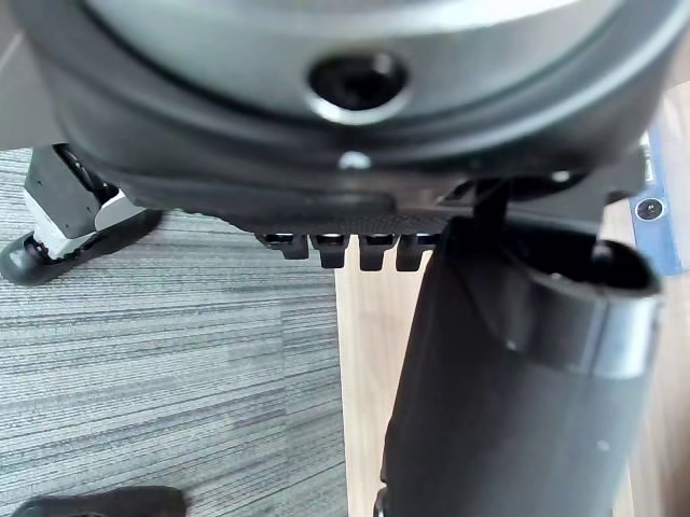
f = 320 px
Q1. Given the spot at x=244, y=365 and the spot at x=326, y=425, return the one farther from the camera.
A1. the spot at x=326, y=425

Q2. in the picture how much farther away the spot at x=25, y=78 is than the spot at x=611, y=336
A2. 21 mm

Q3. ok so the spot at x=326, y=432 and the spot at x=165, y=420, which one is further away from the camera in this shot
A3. the spot at x=326, y=432

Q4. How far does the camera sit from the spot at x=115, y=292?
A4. 442 mm

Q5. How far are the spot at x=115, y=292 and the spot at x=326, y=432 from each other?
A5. 422 mm

